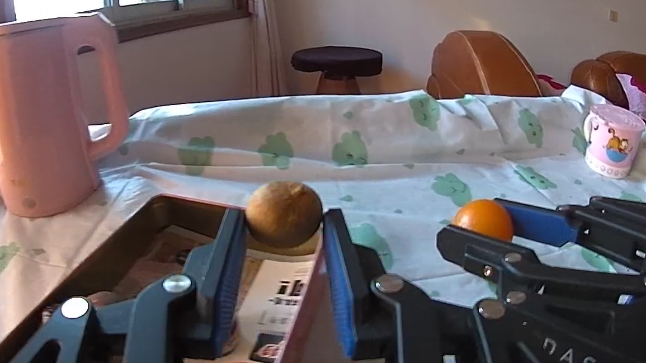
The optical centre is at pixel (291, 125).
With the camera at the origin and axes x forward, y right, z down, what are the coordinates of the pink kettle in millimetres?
(301, -251, -20)
